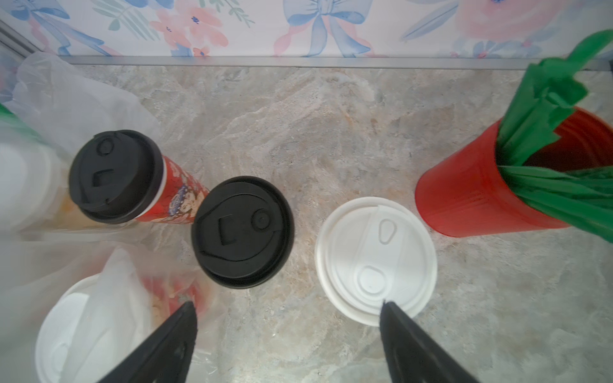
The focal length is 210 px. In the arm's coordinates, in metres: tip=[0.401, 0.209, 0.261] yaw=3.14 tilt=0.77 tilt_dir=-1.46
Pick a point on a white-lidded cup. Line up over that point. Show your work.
White-lidded cup: at (374, 261)
Where the gripper would land: (311, 277)
Offset right in the picture ≈ 0.053 m
Offset up in the picture ≈ 0.021 m
Picture right, in the arm's axes = (cos(yaw), sin(yaw)) = (cos(3.14), sin(3.14)) = (-1.000, 0.002)
Picture up, in the arm's axes = (-sin(yaw), cos(yaw)) = (-0.002, -1.000)
Move = offset right × picture right + offset up × picture up = 0.053 × (-1.000, 0.002) + 0.021 × (-0.002, -1.000) = (-0.053, -0.021) m
Target = tip + move = (0.401, 0.209) + (-0.053, -0.021) = (0.348, 0.188) m
Distance to move = √((-0.053)² + (-0.021)²) = 0.057 m
Lined up before moving (within 0.02 m)? 0.057 ≥ 0.02, so no
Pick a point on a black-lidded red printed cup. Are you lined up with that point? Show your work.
Black-lidded red printed cup: at (242, 232)
Where the gripper would land: (311, 277)
Offset right in the picture ≈ -0.050 m
Offset up in the picture ≈ 0.043 m
Picture right, in the arm's axes = (cos(yaw), sin(yaw)) = (cos(3.14), sin(3.14)) = (-1.000, 0.002)
Picture up, in the arm's axes = (-sin(yaw), cos(yaw)) = (-0.002, -1.000)
Move = offset right × picture right + offset up × picture up = -0.050 × (-1.000, 0.002) + 0.043 × (-0.002, -1.000) = (0.050, -0.043) m
Target = tip + move = (0.401, 0.209) + (0.050, -0.043) = (0.451, 0.166) m
Distance to move = √(0.050² + (-0.043)²) = 0.066 m
Lined up (within 0.02 m)? 0.066 ≥ 0.02, so no
